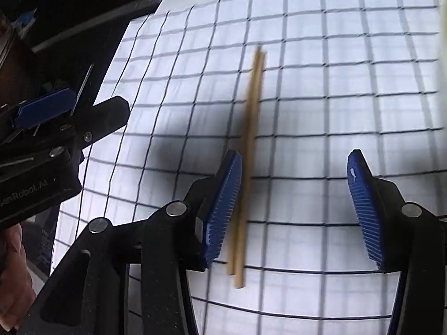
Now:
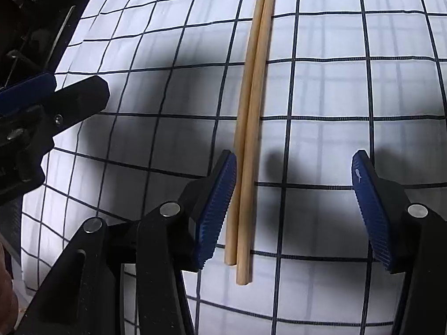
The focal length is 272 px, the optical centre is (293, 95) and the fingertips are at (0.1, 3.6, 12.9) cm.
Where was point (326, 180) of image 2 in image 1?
[296, 219]
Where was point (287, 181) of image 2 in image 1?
[269, 219]
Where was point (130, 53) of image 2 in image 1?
[151, 120]
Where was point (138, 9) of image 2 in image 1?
[154, 82]
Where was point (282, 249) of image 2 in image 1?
[266, 266]
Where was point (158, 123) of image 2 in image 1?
[177, 180]
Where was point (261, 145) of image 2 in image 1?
[250, 195]
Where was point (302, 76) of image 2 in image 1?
[280, 148]
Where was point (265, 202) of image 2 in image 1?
[253, 233]
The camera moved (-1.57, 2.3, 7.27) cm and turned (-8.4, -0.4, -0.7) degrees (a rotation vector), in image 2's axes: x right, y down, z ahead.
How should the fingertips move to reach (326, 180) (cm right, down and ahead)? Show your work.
Same point in image 1: (296, 219)
Lens distortion: too large to triangulate
Depth by eye ≈ 13.8 cm
Right of the camera ≈ 1.7 cm
Down from the camera ≈ 4.5 cm
Offset = (right, down, depth) − fingertips = (1.7, 4.5, 13.8) − (0.1, 3.6, 12.9) = (1.6, 0.9, 0.9) cm
If I closed now, would that point be between the fingertips? maybe
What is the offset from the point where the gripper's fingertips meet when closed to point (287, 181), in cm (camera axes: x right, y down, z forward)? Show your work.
Same point in image 1: (269, 219)
Lens distortion: too large to triangulate
Depth by eye ≈ 14.2 cm
Right of the camera = (x − centre x) × depth ÷ focal length = (287 − 293) × 14.2 ÷ 272 = -0.3 cm
Down from the camera = (y − centre y) × depth ÷ focal length = (181 − 95) × 14.2 ÷ 272 = 4.5 cm
Offset = (right, down, depth) − fingertips = (-0.3, 4.5, 14.2) − (0.1, 3.6, 12.9) = (-0.4, 0.9, 1.3) cm
If I closed now, would that point be between the fingertips? maybe
